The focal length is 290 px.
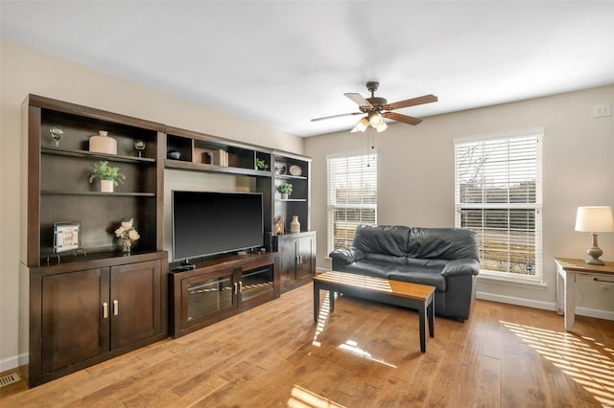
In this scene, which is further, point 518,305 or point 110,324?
point 518,305

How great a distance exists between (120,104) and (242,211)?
70.5 inches

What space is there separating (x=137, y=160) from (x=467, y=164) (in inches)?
167

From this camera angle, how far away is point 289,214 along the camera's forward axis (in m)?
5.23

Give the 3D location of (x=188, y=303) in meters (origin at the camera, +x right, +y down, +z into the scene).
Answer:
(-1.25, 1.05, 3.03)

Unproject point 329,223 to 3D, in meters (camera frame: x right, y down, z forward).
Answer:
(0.43, 0.38, 5.48)

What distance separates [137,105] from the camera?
10.4ft

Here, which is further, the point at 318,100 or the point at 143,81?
the point at 318,100

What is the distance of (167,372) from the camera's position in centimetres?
233

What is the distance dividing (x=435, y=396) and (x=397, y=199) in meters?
3.12

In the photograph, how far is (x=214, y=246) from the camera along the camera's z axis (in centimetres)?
350

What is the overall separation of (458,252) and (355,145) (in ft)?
7.97

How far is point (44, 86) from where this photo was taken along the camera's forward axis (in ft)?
8.39

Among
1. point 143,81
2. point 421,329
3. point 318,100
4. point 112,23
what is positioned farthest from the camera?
point 318,100

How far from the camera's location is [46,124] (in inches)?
99.3

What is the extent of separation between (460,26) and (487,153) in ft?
7.80

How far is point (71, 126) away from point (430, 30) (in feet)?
10.5

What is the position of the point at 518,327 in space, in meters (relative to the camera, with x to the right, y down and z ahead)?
(2.31, 1.35, 3.14)

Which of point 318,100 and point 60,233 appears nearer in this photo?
point 60,233

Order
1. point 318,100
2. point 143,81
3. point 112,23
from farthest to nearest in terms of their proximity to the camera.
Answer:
point 318,100, point 143,81, point 112,23

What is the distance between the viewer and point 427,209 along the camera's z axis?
447 cm

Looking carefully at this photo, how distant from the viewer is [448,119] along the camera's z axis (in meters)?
4.27

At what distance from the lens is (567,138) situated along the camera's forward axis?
351 centimetres
